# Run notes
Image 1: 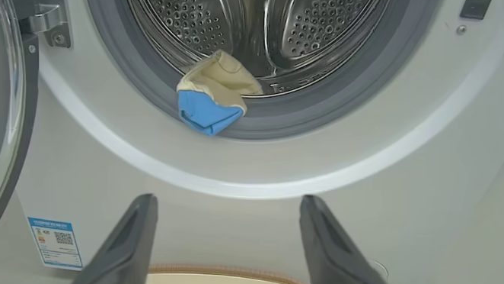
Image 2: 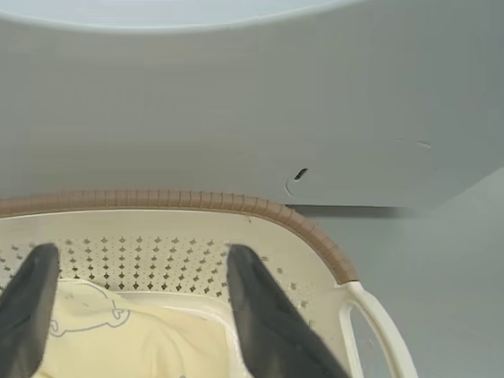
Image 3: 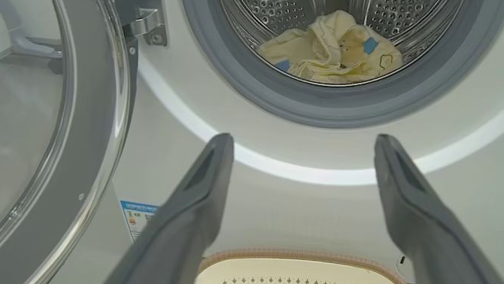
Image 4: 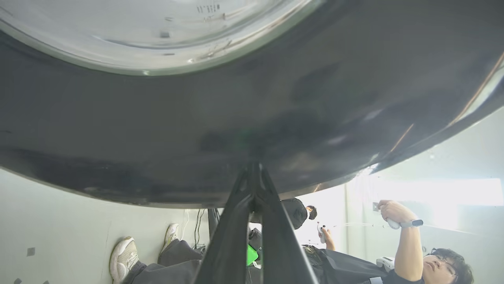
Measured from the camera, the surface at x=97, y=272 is 0.587 metres away.
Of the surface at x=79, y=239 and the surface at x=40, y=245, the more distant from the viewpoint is the surface at x=79, y=239.
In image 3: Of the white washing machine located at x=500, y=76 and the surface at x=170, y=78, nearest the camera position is the white washing machine located at x=500, y=76.
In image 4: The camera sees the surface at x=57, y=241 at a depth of 0.489 metres.
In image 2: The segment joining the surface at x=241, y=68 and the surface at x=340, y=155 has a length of 0.127 metres.
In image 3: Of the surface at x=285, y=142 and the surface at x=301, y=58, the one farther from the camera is the surface at x=301, y=58.
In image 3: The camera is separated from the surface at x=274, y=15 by 0.610 metres.
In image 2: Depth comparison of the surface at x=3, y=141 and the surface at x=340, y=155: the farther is the surface at x=340, y=155.
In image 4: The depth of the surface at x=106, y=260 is 0.627 metres.
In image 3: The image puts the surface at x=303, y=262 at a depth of 0.495 metres.
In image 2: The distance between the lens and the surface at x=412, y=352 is 0.419 metres.
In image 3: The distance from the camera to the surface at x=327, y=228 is 0.522 metres.
